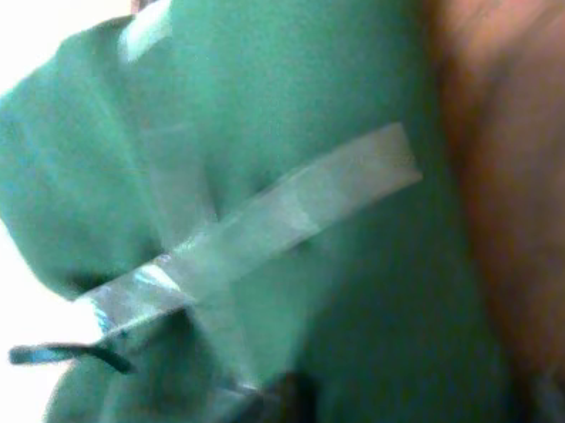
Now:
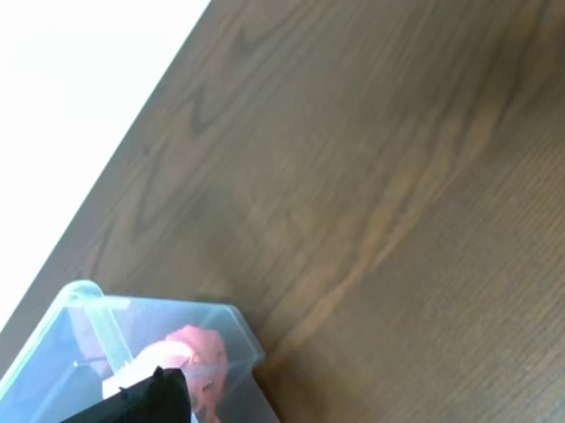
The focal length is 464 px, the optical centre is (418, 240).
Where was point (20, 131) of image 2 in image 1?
out of view
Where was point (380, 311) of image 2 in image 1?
out of view
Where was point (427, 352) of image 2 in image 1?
out of view
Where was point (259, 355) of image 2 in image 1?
out of view
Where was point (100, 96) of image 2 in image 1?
out of view
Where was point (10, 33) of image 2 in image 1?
out of view
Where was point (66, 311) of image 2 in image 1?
out of view
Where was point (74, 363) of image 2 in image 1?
out of view
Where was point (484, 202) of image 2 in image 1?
out of view
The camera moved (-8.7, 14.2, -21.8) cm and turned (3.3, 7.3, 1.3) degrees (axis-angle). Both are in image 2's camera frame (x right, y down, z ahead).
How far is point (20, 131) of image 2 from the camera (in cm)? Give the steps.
Match in image 1: out of view, so can't triangulate
Depth ~ 45.4 cm
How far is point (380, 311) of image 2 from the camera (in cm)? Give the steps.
Match in image 1: out of view, so can't triangulate
Depth ~ 36.6 cm
